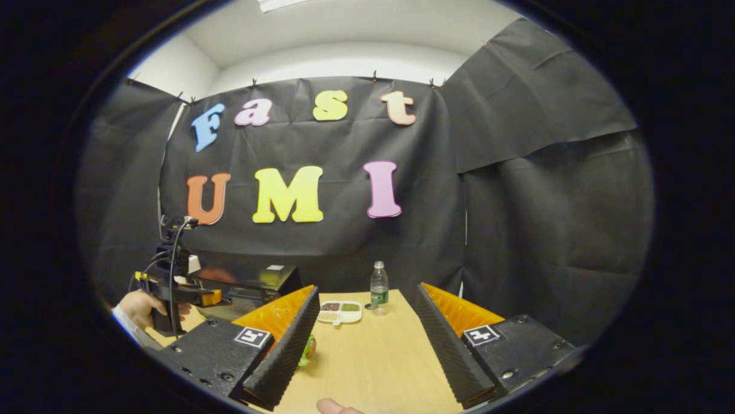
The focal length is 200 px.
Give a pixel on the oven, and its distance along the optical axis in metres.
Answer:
(248,279), 0.452 metres

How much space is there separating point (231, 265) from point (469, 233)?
1.074 m

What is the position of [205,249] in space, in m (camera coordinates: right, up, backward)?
(-0.865, -0.251, -0.753)

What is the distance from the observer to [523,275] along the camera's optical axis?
0.514 m

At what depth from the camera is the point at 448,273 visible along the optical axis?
0.927 metres

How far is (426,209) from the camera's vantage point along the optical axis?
94.8cm

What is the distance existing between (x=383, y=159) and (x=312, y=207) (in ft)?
1.423

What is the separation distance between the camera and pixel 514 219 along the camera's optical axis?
0.602 m

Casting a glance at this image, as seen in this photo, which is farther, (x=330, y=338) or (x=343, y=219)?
(x=343, y=219)

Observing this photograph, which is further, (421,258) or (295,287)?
(421,258)

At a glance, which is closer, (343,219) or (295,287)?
(295,287)

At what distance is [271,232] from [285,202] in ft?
0.582

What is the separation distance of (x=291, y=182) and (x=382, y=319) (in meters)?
0.778

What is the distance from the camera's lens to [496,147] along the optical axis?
66.9cm

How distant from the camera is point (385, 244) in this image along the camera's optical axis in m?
0.912

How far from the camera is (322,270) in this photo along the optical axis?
2.838ft

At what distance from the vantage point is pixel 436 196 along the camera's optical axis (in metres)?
0.953

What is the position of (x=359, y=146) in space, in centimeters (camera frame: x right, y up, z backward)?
(-3.9, 34.5, -93.8)
